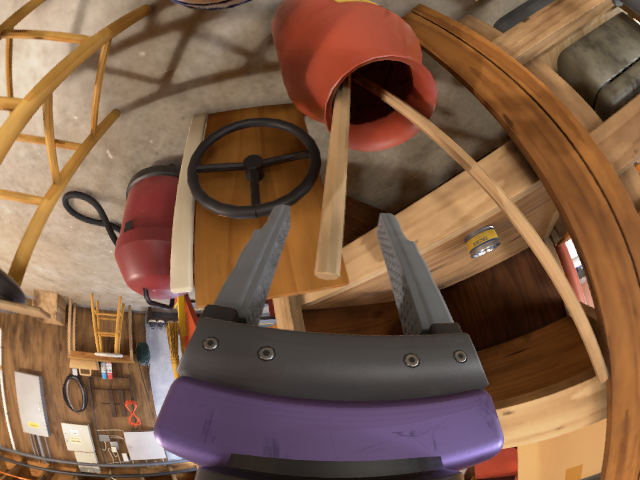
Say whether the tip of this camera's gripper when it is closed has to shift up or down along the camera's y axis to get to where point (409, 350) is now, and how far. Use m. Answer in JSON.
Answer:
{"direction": "down", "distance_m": 0.043}

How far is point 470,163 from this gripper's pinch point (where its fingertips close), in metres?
0.207

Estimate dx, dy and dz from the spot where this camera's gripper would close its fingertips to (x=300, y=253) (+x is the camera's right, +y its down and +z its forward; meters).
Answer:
(-0.047, 0.040, 0.292)

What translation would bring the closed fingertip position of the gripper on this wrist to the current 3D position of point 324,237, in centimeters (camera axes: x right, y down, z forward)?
(-0.7, 1.2, 0.6)

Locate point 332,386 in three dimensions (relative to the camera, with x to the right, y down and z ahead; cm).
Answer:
(0.3, 3.3, 4.8)

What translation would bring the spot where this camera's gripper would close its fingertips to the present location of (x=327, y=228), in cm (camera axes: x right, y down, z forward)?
(-0.5, 0.6, 0.8)

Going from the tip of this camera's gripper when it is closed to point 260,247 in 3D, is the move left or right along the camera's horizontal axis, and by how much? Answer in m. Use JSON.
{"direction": "left", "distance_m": 0.038}

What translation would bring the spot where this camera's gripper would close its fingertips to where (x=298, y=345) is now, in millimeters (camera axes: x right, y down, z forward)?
(-16, 41, -109)

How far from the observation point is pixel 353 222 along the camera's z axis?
114.8 cm

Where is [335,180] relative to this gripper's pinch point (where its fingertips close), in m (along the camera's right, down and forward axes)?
(0.002, -0.034, 0.025)

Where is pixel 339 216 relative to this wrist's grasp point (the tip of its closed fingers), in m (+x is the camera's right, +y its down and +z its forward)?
(0.004, -0.003, 0.013)

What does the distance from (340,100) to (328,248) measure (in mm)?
176

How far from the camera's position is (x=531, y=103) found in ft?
0.778

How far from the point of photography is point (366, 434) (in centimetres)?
3.7

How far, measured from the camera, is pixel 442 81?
659 mm

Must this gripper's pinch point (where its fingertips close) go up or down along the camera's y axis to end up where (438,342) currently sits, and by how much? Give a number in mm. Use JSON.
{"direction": "down", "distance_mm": 43}

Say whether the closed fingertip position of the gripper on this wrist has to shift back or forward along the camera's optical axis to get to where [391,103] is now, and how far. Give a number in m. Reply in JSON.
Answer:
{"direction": "forward", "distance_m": 0.140}

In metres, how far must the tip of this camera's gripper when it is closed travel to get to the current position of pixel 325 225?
0.012
